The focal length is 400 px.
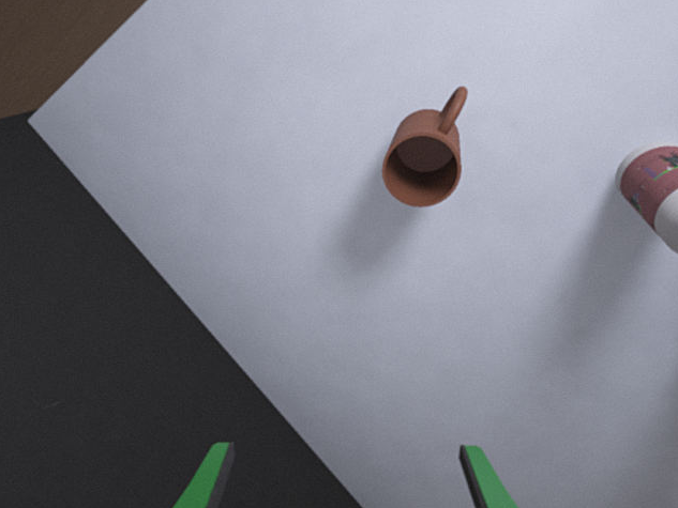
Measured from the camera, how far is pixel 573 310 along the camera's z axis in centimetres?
50.3

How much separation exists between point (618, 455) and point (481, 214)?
46.6 centimetres

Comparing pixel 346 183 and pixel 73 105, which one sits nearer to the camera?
pixel 346 183

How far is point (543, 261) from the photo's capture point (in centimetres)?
47.8

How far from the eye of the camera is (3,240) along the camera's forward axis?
47.3 centimetres

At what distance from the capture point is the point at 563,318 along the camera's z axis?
0.511 m

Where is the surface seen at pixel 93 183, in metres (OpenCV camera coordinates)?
(-0.352, -0.101, 0.575)

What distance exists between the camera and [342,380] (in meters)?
0.672

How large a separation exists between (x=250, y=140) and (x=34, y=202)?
0.295 m

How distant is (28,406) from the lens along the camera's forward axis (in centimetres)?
43.8

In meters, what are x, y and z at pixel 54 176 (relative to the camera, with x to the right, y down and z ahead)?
(-0.390, -0.106, 0.549)

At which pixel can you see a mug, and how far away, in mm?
(425, 157), 442 mm

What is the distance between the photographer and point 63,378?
1.561 feet

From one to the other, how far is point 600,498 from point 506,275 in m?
0.486

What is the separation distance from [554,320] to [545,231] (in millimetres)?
132

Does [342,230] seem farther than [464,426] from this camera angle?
No

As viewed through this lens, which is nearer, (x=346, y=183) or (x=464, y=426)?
(x=346, y=183)

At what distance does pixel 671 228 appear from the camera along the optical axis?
0.312 meters
